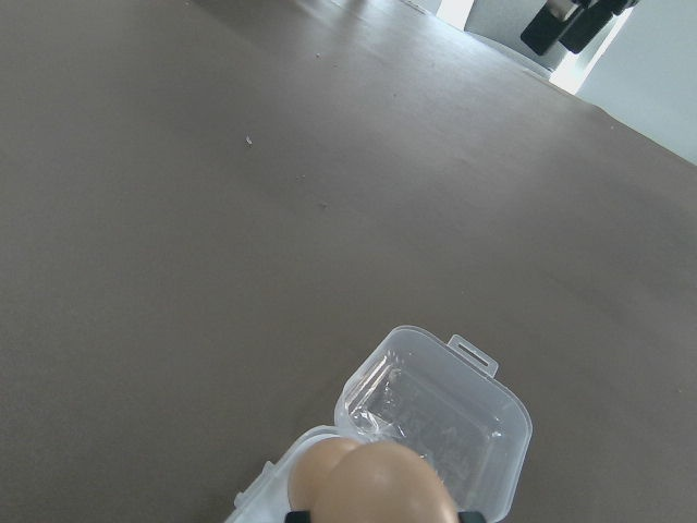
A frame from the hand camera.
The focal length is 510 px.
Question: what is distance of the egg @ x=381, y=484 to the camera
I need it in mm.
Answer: 149

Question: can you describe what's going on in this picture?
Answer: a smooth, tan egg-shaped object sits between dark gripper tips at the bottom of the view, with another rounded tan shape just behind it. next to them is a small see-through plastic container on a wide brown surface. pale panels and a black object show up in the top right corner.

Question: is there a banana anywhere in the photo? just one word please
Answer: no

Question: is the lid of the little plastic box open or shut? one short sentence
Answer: the lid is open.

